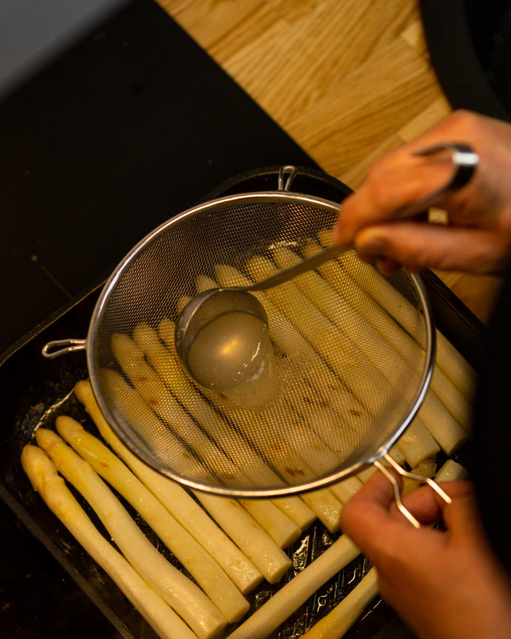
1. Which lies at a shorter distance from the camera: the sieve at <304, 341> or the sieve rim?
Pretty sure it's the sieve rim.
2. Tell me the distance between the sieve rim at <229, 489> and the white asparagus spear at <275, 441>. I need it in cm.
That's roughly 8.7cm.
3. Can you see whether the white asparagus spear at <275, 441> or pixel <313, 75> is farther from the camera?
That's pixel <313, 75>.
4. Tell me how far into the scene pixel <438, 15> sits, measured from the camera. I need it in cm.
About 69.5cm.
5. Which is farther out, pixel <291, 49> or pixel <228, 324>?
The more distant is pixel <291, 49>.
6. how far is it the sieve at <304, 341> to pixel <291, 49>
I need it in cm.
Straight line: 26.1cm.
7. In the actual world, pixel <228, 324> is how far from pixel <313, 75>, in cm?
Around 25.3cm.
